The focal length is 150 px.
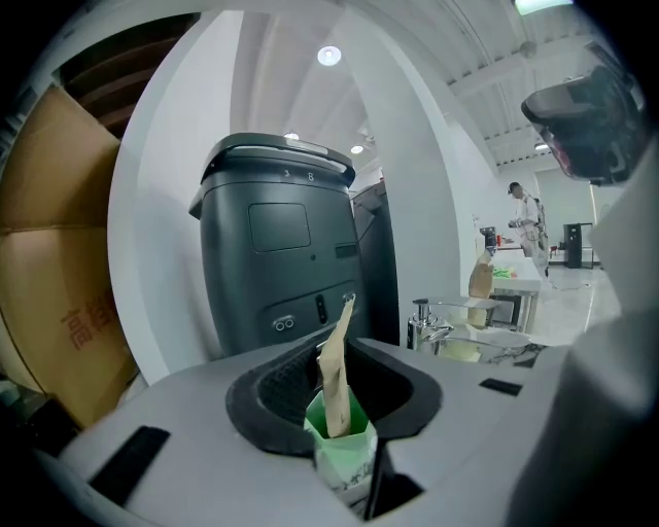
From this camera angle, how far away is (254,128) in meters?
3.237

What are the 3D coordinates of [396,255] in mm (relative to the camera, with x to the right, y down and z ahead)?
(256, -29, 570)

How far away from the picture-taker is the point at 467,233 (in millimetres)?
399

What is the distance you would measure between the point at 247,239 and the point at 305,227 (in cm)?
16.2

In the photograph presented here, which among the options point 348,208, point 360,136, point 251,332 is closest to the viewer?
point 251,332

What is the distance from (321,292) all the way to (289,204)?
27.5 cm

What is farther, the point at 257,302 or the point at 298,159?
the point at 298,159

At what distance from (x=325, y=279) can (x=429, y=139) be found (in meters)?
0.544

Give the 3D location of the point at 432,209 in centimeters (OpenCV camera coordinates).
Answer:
(31.2, -16.4, 40.9)

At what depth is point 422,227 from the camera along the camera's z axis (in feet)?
1.492

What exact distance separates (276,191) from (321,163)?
19.6 centimetres

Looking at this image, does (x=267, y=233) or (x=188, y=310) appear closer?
(x=267, y=233)

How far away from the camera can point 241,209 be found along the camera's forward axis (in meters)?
0.342

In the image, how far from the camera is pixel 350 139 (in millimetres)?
4014

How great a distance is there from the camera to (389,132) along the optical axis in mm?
450

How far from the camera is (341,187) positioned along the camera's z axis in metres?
0.547

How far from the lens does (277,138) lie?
0.322 metres

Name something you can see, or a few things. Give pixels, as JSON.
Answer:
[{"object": "toothbrush", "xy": [334, 362]}]
